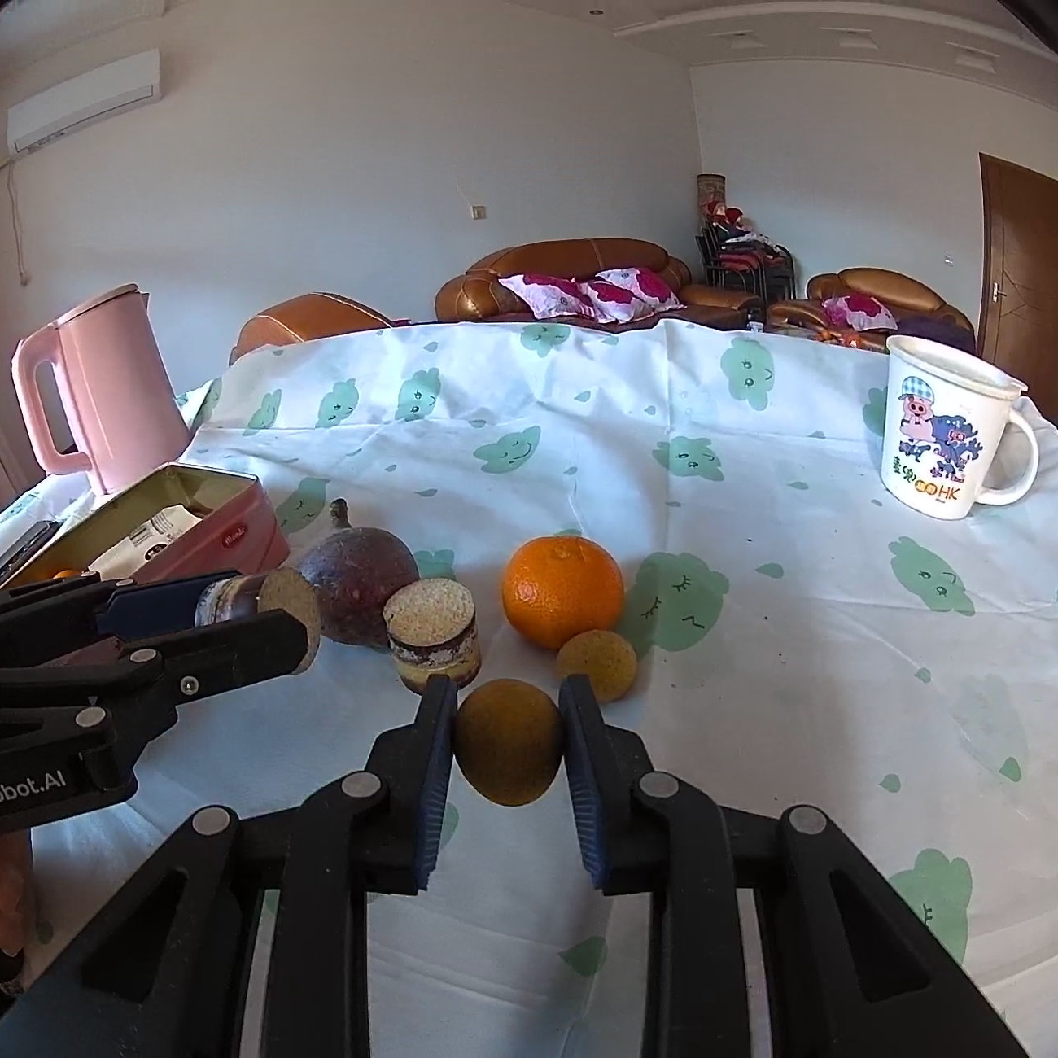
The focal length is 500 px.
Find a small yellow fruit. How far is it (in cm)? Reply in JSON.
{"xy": [603, 655], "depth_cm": 16.3}
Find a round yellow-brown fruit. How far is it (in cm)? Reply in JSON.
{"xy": [508, 725], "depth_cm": 10.3}
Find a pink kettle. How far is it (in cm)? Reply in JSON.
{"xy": [128, 427], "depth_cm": 41.4}
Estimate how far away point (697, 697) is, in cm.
16.1
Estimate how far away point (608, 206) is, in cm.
294.5
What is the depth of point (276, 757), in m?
0.161
